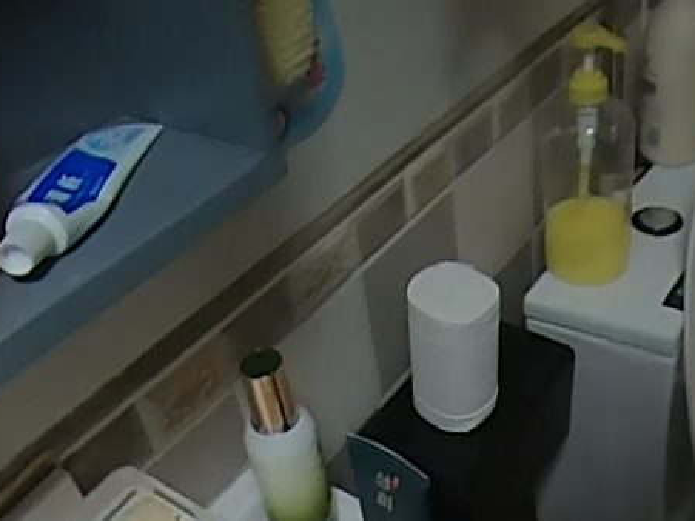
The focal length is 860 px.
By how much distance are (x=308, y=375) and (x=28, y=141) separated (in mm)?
384

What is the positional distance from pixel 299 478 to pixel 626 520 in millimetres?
549

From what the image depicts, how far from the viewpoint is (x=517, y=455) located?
3.102ft

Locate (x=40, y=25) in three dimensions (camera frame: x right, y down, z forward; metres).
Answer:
(-0.150, -0.115, 0.428)

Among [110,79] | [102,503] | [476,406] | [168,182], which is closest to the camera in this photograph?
[168,182]

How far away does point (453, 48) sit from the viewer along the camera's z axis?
86.9 centimetres

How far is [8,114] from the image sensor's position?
0.429m

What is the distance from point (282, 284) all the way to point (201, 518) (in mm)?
181

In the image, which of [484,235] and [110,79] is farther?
[484,235]

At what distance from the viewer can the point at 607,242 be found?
0.988 m

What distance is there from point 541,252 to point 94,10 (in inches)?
27.01

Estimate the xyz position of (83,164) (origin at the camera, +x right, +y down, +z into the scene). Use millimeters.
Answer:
(-120, -44, 399)

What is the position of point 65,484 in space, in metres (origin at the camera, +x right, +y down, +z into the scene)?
(-0.163, 0.130, 0.505)

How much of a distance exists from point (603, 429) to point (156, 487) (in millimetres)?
554

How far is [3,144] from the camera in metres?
0.423

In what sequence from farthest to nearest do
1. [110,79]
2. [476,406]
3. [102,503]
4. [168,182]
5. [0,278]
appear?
[476,406] → [102,503] → [110,79] → [168,182] → [0,278]

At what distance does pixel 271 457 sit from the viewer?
56.1 centimetres

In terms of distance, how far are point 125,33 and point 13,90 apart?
62mm

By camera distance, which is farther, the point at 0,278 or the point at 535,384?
the point at 535,384

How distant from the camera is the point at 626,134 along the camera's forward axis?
85.0 centimetres

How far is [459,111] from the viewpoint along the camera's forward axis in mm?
788

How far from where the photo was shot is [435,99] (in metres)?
1.034

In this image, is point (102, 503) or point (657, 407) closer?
point (102, 503)
